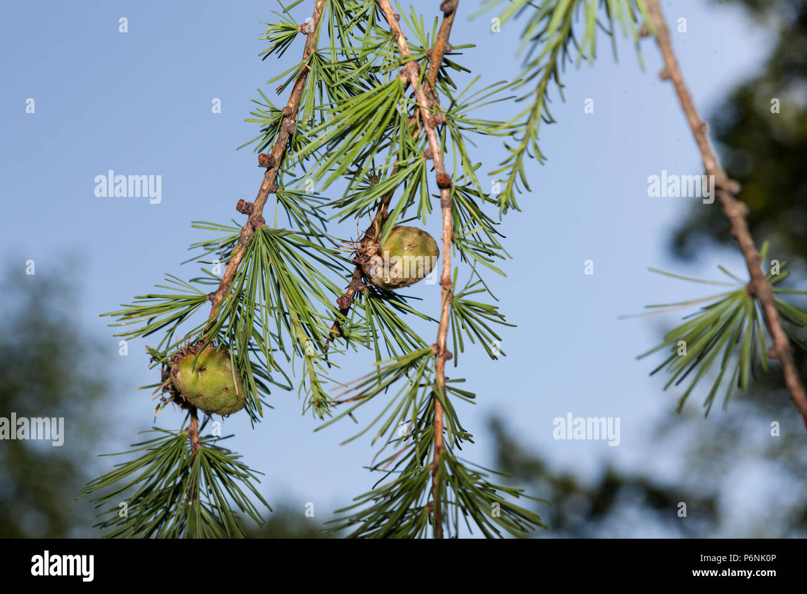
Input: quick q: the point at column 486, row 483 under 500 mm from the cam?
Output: Yep.
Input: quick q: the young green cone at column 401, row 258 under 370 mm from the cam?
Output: Yep.
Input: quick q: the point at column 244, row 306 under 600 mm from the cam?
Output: Yep.
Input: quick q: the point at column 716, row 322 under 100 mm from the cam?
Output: Nope.
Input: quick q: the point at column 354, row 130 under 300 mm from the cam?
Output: Yep.
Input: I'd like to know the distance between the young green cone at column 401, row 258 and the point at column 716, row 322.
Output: Roughly 83 mm.
